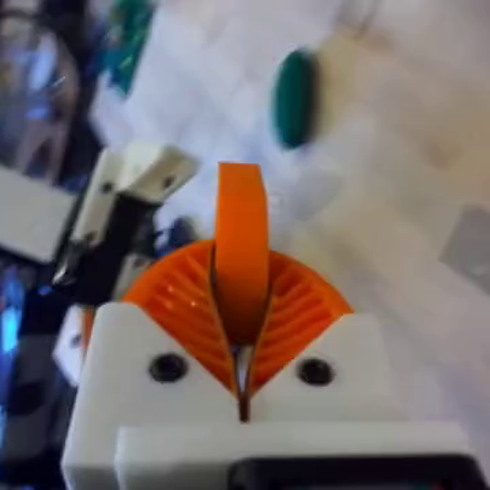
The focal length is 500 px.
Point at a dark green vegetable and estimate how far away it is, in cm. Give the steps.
Location: (296, 95)
Opposite edges: (296, 49), (296, 147)
Size in the image = 147 - 49 = 98 px
True size ≈ 8.8 cm
Depth = focal length * true size / size in the image = 500 * 8.8 / 98 = 44.9 cm
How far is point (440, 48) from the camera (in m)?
0.345
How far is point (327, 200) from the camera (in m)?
0.423
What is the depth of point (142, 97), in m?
0.782
